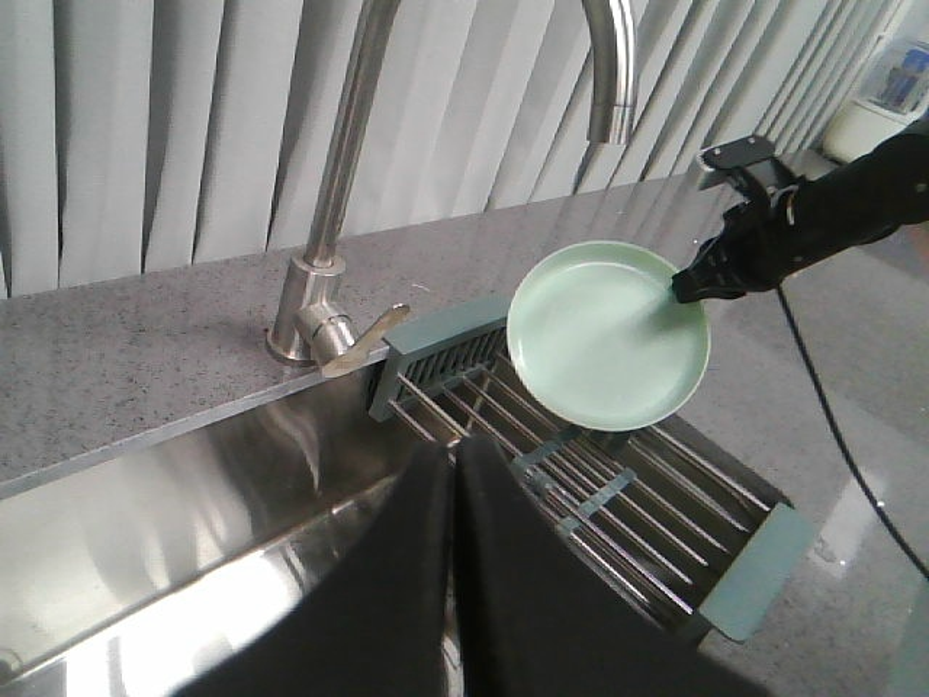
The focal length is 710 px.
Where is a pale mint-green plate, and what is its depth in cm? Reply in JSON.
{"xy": [611, 355], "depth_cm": 60.6}
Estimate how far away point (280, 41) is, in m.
0.59
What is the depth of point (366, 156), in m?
0.77
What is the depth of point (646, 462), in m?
0.73
